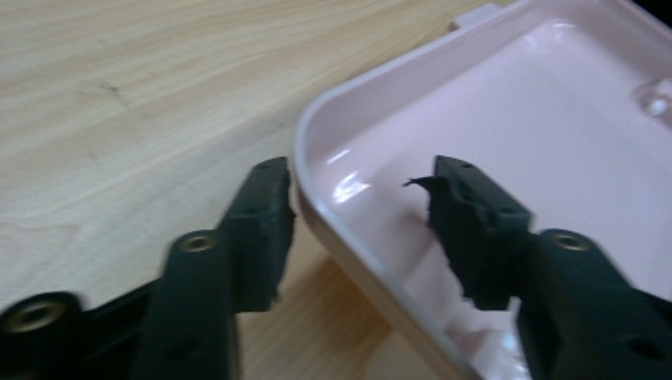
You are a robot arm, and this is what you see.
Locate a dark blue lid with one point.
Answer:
dark blue lid not visible
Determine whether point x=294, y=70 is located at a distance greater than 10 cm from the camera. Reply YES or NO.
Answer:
YES
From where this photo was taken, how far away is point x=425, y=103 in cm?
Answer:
about 19.9 cm
